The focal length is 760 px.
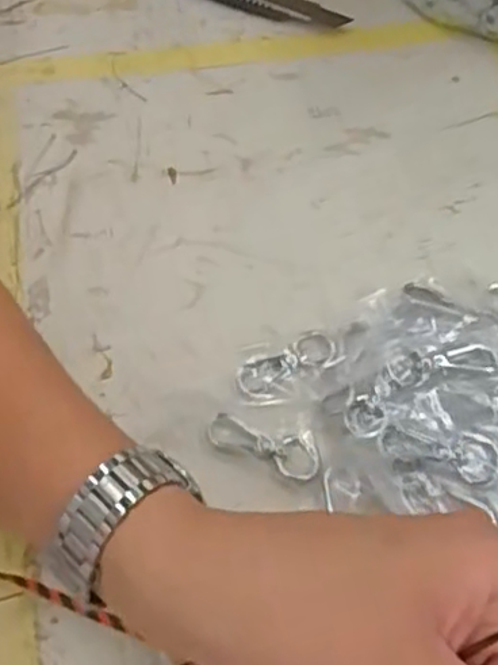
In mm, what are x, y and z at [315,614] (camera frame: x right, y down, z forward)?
(20, 85, 260)

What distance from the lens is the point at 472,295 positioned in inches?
17.60

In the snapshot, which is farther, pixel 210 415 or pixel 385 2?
pixel 385 2

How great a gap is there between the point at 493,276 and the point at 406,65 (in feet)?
0.58

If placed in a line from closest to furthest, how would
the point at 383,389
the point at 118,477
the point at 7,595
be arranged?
the point at 118,477 < the point at 7,595 < the point at 383,389

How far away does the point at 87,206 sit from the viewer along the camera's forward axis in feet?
1.49

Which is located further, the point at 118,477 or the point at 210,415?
the point at 210,415

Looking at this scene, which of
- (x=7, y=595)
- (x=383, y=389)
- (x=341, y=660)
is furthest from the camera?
(x=383, y=389)

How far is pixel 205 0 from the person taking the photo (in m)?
0.55

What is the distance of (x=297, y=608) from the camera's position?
26.1cm

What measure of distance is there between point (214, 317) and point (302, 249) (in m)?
0.07

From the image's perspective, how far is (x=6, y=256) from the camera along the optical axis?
1.418 feet

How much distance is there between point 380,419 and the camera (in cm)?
39.0

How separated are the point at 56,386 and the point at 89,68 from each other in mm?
273

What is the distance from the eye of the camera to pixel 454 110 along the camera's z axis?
51.6 centimetres

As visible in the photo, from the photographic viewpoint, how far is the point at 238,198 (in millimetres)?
468

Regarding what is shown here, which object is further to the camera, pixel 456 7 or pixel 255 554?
pixel 456 7

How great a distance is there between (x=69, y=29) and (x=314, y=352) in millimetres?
307

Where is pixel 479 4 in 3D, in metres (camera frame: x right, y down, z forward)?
(0.167, -0.234, 0.516)

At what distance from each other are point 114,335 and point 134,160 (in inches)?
4.85

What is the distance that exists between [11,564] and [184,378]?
0.12 m

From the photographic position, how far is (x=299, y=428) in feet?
1.31

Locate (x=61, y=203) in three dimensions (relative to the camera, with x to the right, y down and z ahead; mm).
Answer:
(-115, -79, 455)
